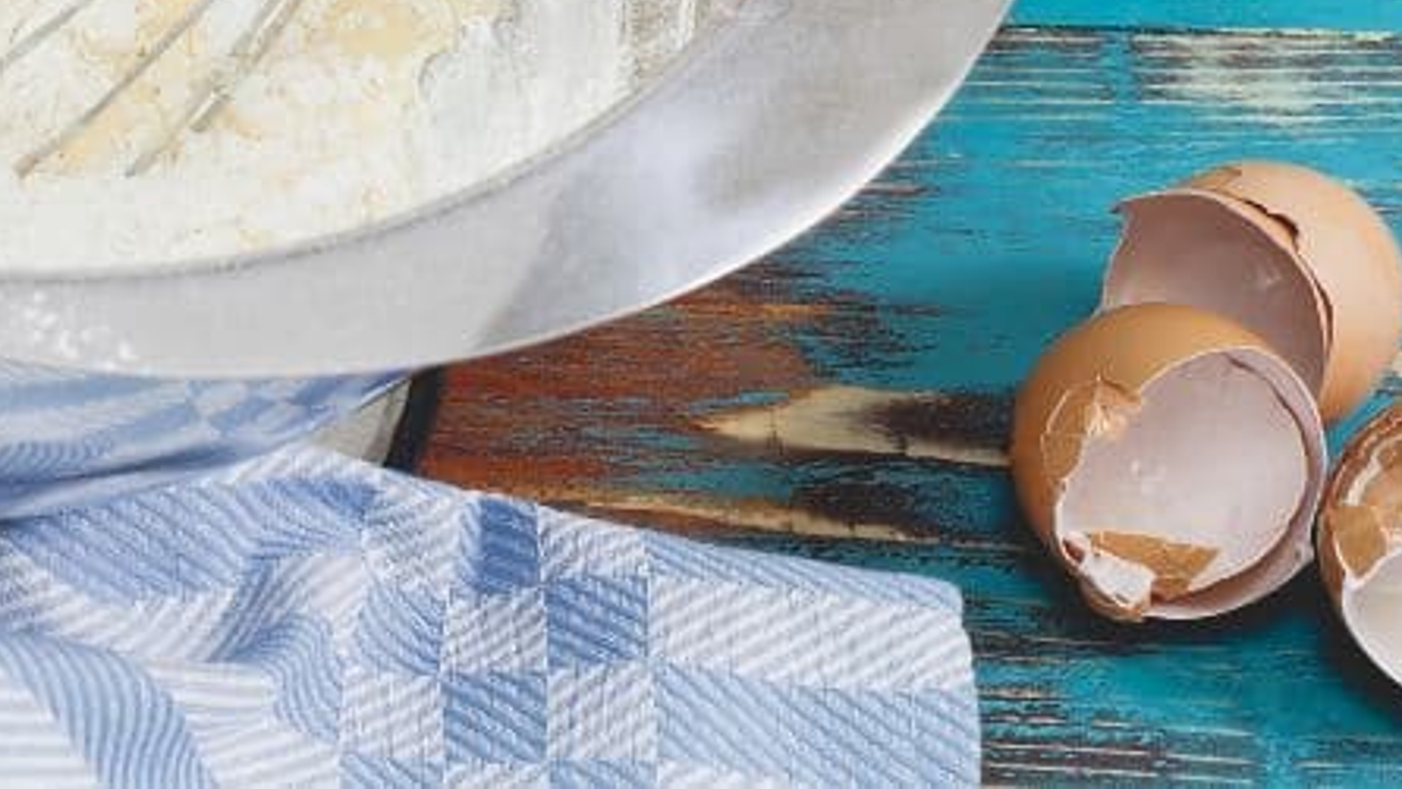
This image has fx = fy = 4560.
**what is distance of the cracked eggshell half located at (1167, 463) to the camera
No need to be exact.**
Depth: 58 cm.

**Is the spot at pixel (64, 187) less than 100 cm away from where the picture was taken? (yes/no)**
yes

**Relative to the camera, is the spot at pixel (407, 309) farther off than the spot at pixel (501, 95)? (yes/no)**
no

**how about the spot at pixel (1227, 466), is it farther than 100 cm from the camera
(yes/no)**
no

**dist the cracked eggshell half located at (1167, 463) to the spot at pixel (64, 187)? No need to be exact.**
Best guess: 15 cm.

